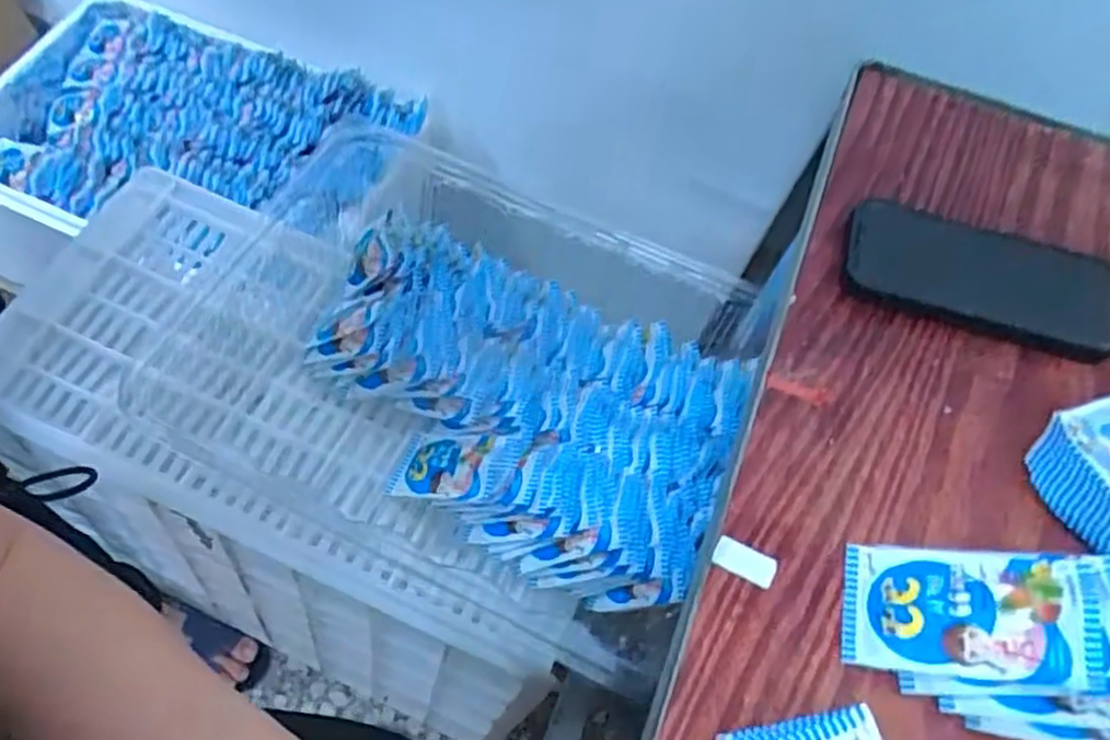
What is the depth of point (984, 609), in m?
0.38
